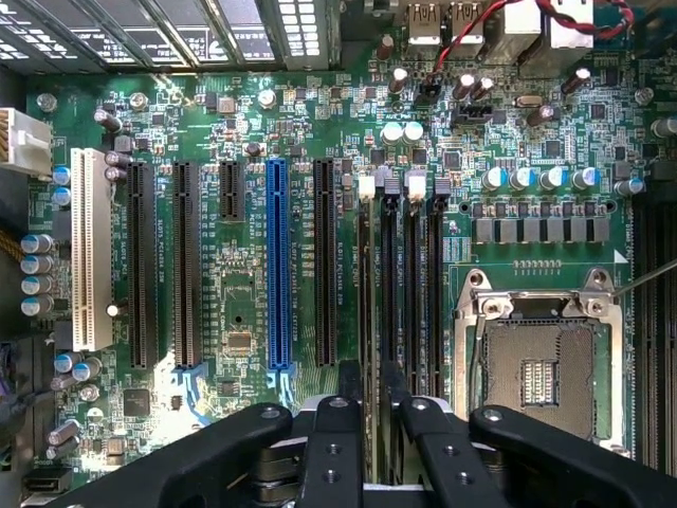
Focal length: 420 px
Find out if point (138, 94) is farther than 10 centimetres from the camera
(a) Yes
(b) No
(a)

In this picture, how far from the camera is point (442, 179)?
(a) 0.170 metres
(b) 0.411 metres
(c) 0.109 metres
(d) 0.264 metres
(a)

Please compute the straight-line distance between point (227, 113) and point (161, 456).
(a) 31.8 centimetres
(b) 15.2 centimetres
(b)

